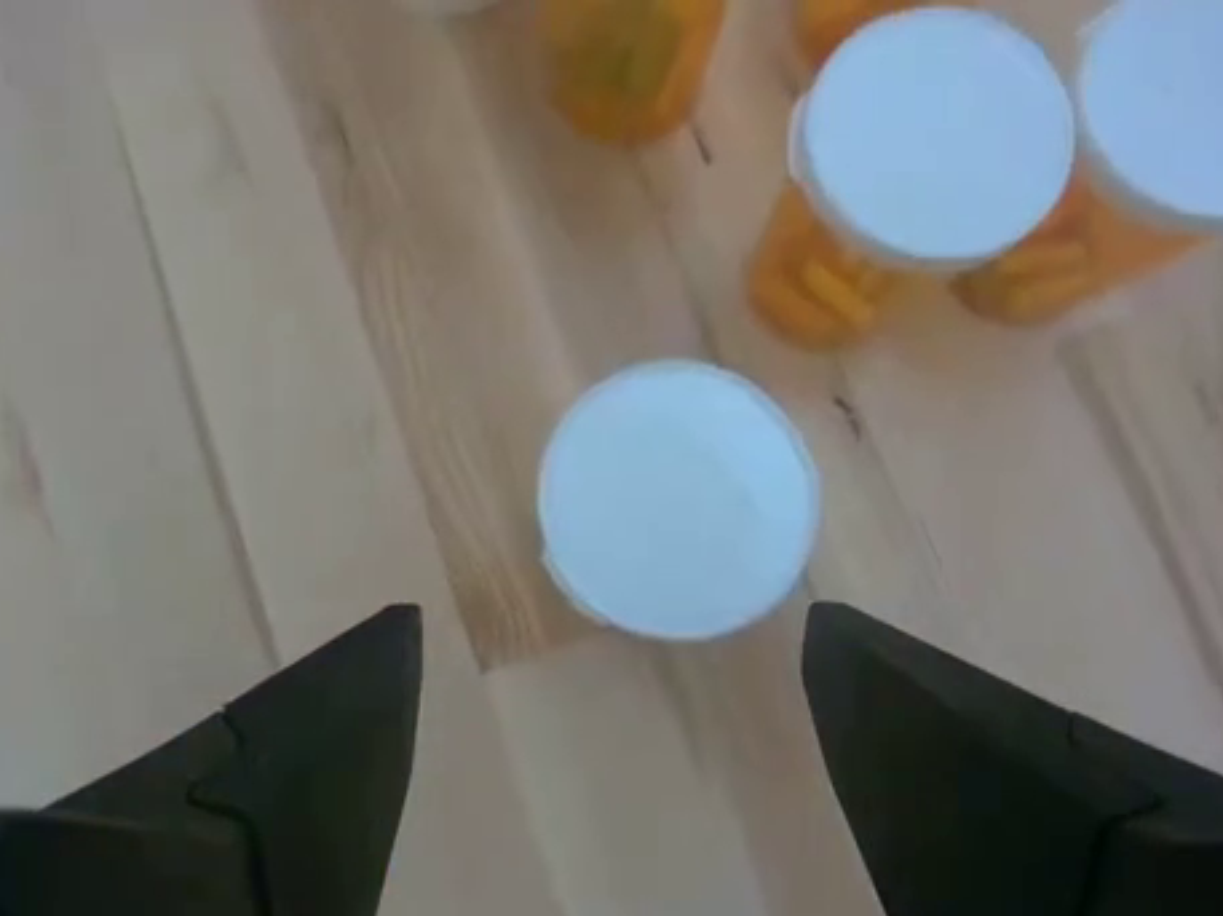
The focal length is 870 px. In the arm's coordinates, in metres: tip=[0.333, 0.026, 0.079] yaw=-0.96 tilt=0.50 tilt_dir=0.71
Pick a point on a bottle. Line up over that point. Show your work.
Bottle: pixel (627, 44)
Going straight down, the gripper lands at: (608, 628)
Gap right in the picture ≈ 0.006 m
Gap up in the picture ≈ 0.122 m
Picture right, in the arm's axes = (cos(yaw), sin(yaw)) = (cos(-0.96), sin(-0.96)) = (0.574, -0.819)
Picture up, in the arm's axes = (-sin(yaw), cos(yaw)) = (0.819, 0.574)
Move = gap right × picture right + gap up × picture up = 0.006 × (0.574, -0.819) + 0.122 × (0.819, 0.574) = (0.103, 0.065) m
New position = tip + move = (0.333, 0.026) + (0.103, 0.065) = (0.436, 0.091) m
Distance to move = √(0.103² + 0.065²) = 0.122 m
Lined up before the move (within 0.02 m)? 0.122 ≥ 0.02, so no
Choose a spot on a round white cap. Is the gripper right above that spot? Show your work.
Round white cap: pixel (1216, 79)
Going straight down, the gripper lands at: (608, 628)
Gap right in the picture ≈ 0.102 m
Gap up in the picture ≈ 0.091 m
Picture right, in the arm's axes = (cos(yaw), sin(yaw)) = (cos(-0.96), sin(-0.96)) = (0.574, -0.819)
Picture up, in the arm's axes = (-sin(yaw), cos(yaw)) = (0.819, 0.574)
Move = gap right × picture right + gap up × picture up = 0.102 × (0.574, -0.819) + 0.091 × (0.819, 0.574) = (0.133, -0.031) m
New position = tip + move = (0.333, 0.026) + (0.133, -0.031) = (0.466, -0.005) m
Distance to move = √(0.133² + (-0.031)²) = 0.137 m
Lined up (within 0.02 m)? 0.137 ≥ 0.02, so no
